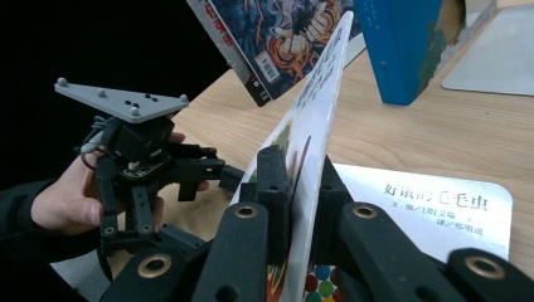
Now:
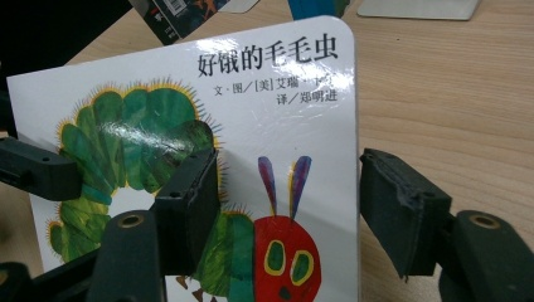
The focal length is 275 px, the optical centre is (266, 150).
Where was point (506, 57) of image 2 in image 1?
out of view
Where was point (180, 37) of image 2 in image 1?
[272, 99]
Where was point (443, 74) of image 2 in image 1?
out of view
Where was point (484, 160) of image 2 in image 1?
out of view
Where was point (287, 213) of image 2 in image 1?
hidden
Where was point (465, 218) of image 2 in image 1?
on the gripper
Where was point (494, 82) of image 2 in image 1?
out of view
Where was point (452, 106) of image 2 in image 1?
out of view
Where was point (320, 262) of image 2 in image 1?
out of view
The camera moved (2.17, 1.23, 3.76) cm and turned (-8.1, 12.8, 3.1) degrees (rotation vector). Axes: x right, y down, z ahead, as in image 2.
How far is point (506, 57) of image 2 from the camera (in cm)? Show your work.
In image 1: out of view, so can't triangulate
Depth by eye ~ 15.6 cm
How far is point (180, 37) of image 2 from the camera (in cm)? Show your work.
In image 1: (272, 99)
Lens distortion: small
Without the rotation = (272, 99) rotated by (8.1, -12.8, -3.1) degrees = (205, 57)
Shift in x = 205 - 180 = 25 px
Pixels from centre = 205 - 266 = -61 px
Depth = (focal length * move right - pixels from centre * move ahead) / shift = (275 * 2.17 - (-61) * 3.76) / 25 = (596.75 - (-229.36)) / 25 = 826.11 / 25 = 33.0 cm
